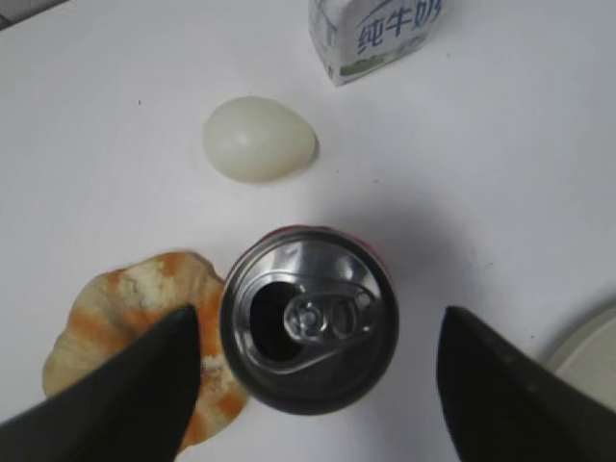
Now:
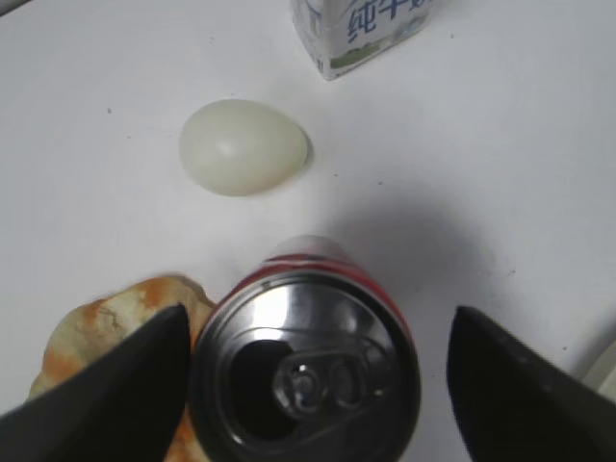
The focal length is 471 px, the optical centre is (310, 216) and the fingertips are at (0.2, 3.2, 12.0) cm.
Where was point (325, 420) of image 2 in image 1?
[324, 345]
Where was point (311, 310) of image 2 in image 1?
[318, 261]
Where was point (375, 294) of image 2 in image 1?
[369, 252]
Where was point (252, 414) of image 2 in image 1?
[267, 341]
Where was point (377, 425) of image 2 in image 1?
[364, 354]
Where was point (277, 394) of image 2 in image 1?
[287, 324]
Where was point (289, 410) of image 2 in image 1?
[295, 337]
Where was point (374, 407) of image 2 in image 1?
[362, 340]
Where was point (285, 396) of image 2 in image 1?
[293, 325]
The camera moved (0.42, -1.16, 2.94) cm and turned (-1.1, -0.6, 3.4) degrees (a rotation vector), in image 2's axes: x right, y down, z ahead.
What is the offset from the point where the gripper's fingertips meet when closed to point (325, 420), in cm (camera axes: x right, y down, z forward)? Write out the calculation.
Match in image 1: (324, 345)
Lens distortion: small
Without the rotation = (324, 345) rotated by (1.1, 0.6, -3.4) degrees = (336, 334)
Disparity in y = 334 - 420 = -86 px
Pixels from centre = 334 - 216 = 118 px
Depth = (focal length * move down - pixels from centre * move ahead) / disparity = (471 * (-1.16) - 118 * 2.94) / (-86) = (-546.36 - 346.92) / (-86) = -893.28 / (-86) = 10.4 cm
Right of the camera = (x - centre x) * depth / focal length = (325 - 310) * 10.4 / 471 = 0.3 cm
Down from the camera = (y - centre y) * depth / focal length = (420 - 216) * 10.4 / 471 = 4.5 cm
Offset = (right, down, depth) - fingertips = (0.3, 4.5, 10.4) - (0.2, 3.2, 12.0) = (0.1, 1.3, -1.6) cm
Is that point where the fingertips would close? yes
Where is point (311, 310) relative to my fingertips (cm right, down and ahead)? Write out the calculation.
Match in image 1: (318, 261)
Lens distortion: small
Without the rotation = (318, 261) rotated by (1.1, 0.6, -3.4) degrees = (325, 251)
Disparity in y = 251 - 310 = -59 px
Pixels from centre = 251 - 216 = 35 px
Depth = (focal length * move down - pixels from centre * move ahead) / disparity = (471 * (-1.16) - 35 * 2.94) / (-59) = (-546.36 - 102.9) / (-59) = -649.26 / (-59) = 11.0 cm
Right of the camera = (x - centre x) * depth / focal length = (311 - 310) * 11.0 / 471 = 0.0 cm
Down from the camera = (y - centre y) * depth / focal length = (310 - 216) * 11.0 / 471 = 2.2 cm
Offset = (right, down, depth) - fingertips = (0.0, 2.2, 11.0) - (0.2, 3.2, 12.0) = (-0.2, -1.0, -1.0) cm
Is that point where the fingertips would close? maybe
